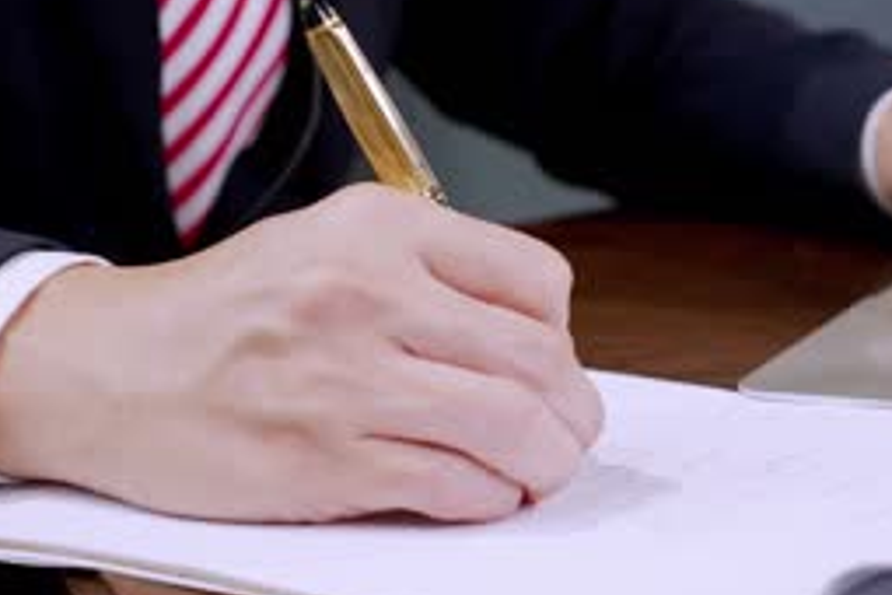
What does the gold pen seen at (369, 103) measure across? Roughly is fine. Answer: 11 mm
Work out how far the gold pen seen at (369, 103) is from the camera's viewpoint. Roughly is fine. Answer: 799 mm
